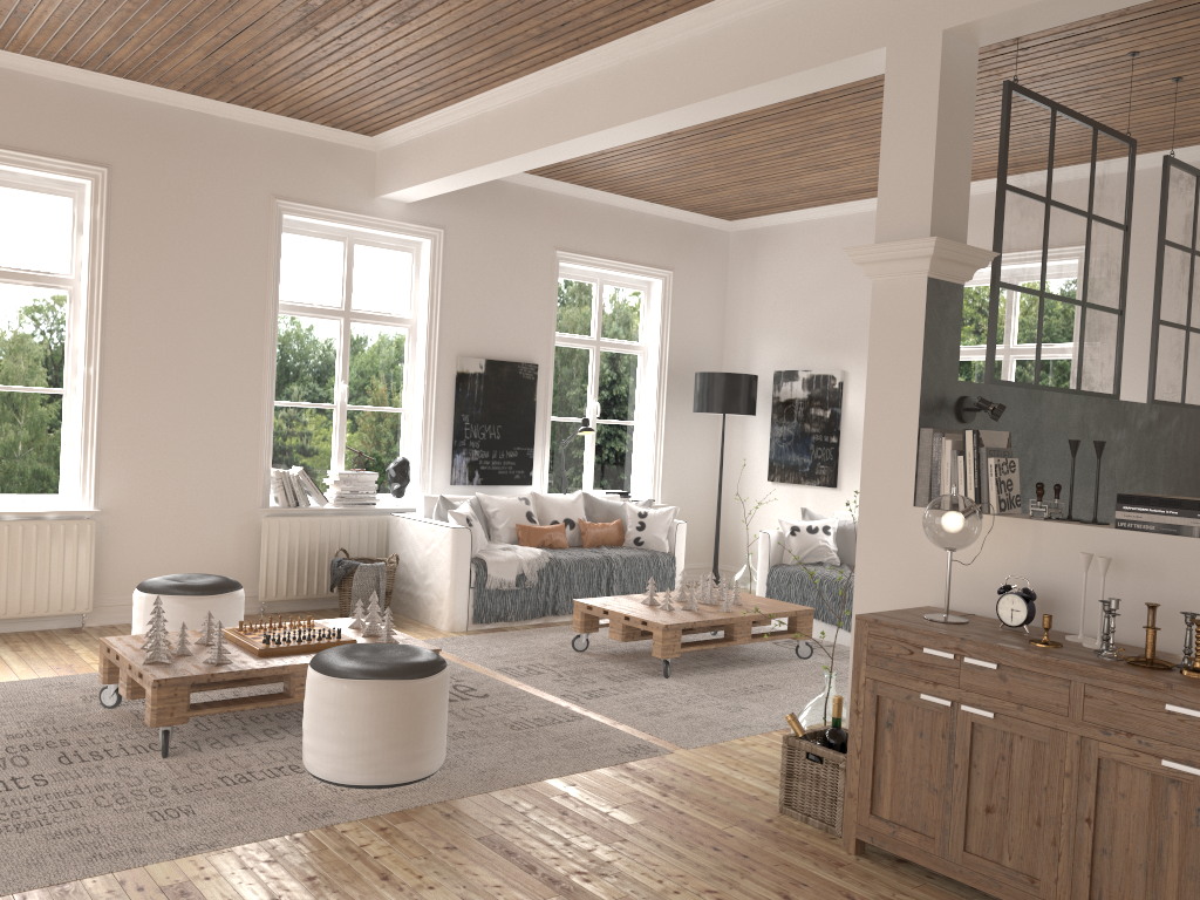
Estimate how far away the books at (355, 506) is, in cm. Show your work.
Endpoints: (334, 505), (375, 505)
Actual size ≈ 27.6 cm
Apparent size = 375 − 334 = 41 px
Focal length ≈ 1040 px
Depth = focal length × actual size / apparent size = 1040 × 27.6 / 41 = 700.1 cm
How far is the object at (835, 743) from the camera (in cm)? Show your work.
Endpoints: (840, 696), (840, 798)
Actual size ≈ 36.0 cm
Apparent size = 798 − 696 = 102 px
Depth = focal length × actual size / apparent size = 1040 × 36.0 / 102 = 367.1 cm
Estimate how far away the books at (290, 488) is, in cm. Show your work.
Endpoints: (283, 469), (296, 507)
Actual size ≈ 25.8 cm
Apparent size = √((296 − 283)² + (507 − 469)²) = 40 px
Depth = focal length × actual size / apparent size = 1040 × 25.8 / 40 = 670.8 cm
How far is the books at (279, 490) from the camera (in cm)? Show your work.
Endpoints: (274, 468), (283, 507)
Actual size ≈ 25.8 cm
Apparent size = √((283 − 274)² + (507 − 468)²) = 40 px
Depth = focal length × actual size / apparent size = 1040 × 25.8 / 40 = 670.8 cm
